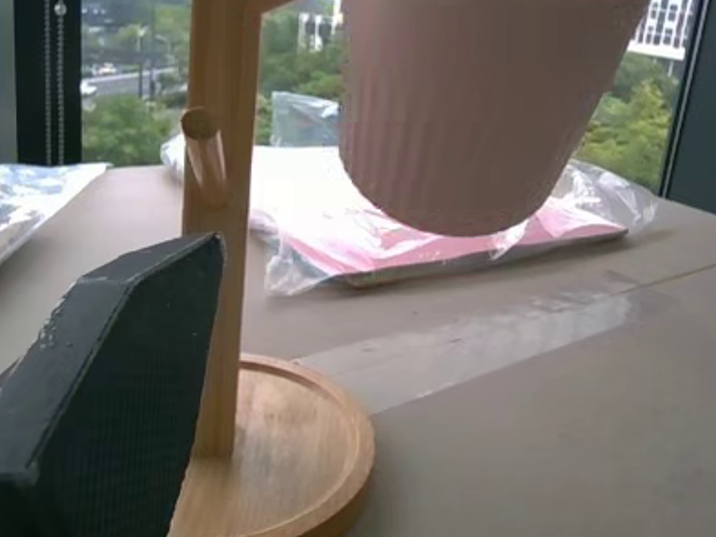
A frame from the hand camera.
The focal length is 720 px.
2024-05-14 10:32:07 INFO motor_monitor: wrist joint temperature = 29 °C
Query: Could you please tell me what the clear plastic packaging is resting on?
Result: The clear plastic packaging is resting on the table.
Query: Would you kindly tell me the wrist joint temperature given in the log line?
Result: The wrist joint temperature is 29 °C.
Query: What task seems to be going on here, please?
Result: Hanging a cup on a wooden stand
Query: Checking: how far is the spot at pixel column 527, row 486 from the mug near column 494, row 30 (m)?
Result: 0.200
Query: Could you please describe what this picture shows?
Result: A pink ribbed cup is held up beside a wooden stand with a peg and a round base, on a table with plastic-wrapped items near a window, with a dark gripper finger in the foreground.
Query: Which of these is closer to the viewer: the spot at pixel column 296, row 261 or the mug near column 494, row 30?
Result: mug near column 494, row 30
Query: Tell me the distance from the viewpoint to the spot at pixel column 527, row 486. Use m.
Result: 0.295
